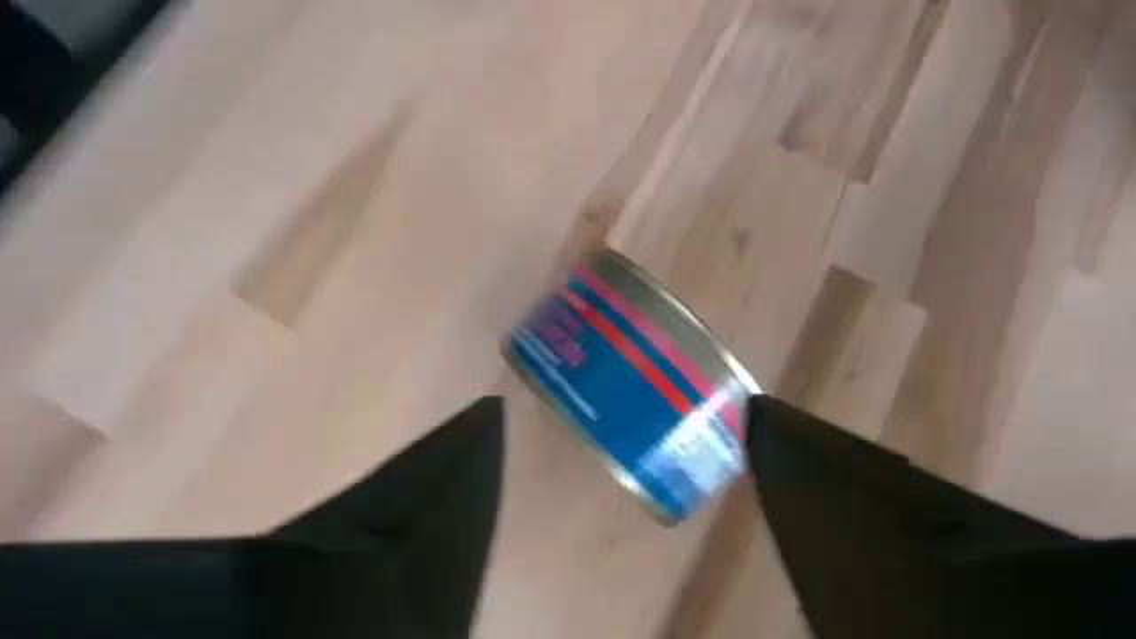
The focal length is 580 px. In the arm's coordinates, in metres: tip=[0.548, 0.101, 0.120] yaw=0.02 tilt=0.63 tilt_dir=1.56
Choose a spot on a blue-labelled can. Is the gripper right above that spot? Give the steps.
Blue-labelled can: pixel (613, 352)
Where the gripper would land: (616, 432)
Error right in the picture ~ -0.001 m
Error up in the picture ~ 0.021 m
Picture right, in the arm's axes = (cos(yaw), sin(yaw)) = (cos(0.02), sin(0.02)) = (1.000, 0.020)
Picture up, in the arm's axes = (-sin(yaw), cos(yaw)) = (-0.020, 1.000)
Move = error right * picture right + error up * picture up = -0.001 * (1.000, 0.020) + 0.021 * (-0.020, 1.000) = (-0.001, 0.021) m
Target = tip + move = (0.548, 0.101) + (-0.001, 0.021) = (0.547, 0.122) m
Distance to move = sqrt((-0.001)**2 + 0.021**2) = 0.021 m
Lined up (within 0.02 m)? 0.021 >= 0.02, so no
